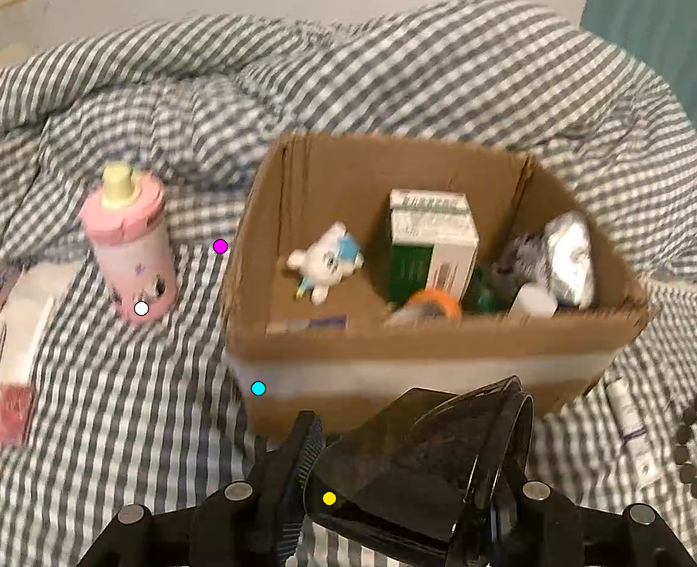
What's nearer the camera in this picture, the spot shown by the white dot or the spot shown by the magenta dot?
Pretty sure it's the spot shown by the white dot.
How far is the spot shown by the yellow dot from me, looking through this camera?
3.1 inches, roughly.
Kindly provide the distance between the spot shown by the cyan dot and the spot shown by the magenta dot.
About 10.5 inches, straight-line.
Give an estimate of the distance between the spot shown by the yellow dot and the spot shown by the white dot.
Somewhere around 13.3 inches.
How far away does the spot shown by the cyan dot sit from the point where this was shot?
It's 7.4 inches away.
